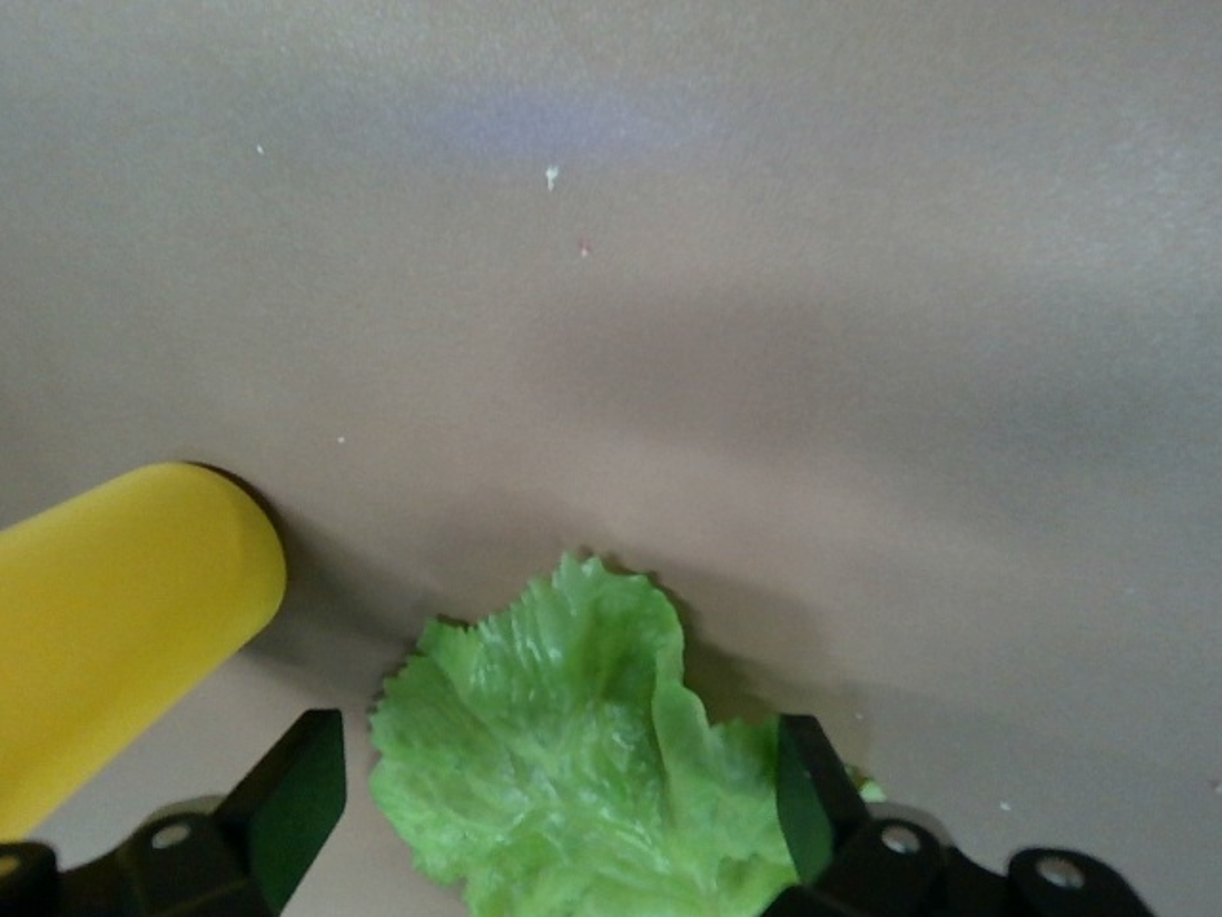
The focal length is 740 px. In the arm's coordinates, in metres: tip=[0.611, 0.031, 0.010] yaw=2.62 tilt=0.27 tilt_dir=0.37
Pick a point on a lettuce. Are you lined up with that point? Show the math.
Lettuce: at (573, 765)
Where the gripper would land: (566, 730)
Error right in the picture ≈ 0.004 m
Error up in the picture ≈ -0.002 m
Picture right, in the arm's axes = (cos(yaw), sin(yaw)) = (cos(2.62), sin(2.62)) = (-0.867, 0.498)
Picture up, in the arm's axes = (-sin(yaw), cos(yaw)) = (-0.498, -0.867)
Move = error right · picture right + error up · picture up = 0.004 · (-0.867, 0.498) + (-0.002) · (-0.498, -0.867) = (-0.002, 0.004) m
Target = tip + move = (0.611, 0.031) + (-0.002, 0.004) = (0.609, 0.035) m
Length of the move = √((-0.002)² + 0.004²) = 0.004 m
Lined up (within 0.02 m)? 0.004 < 0.02, so yes
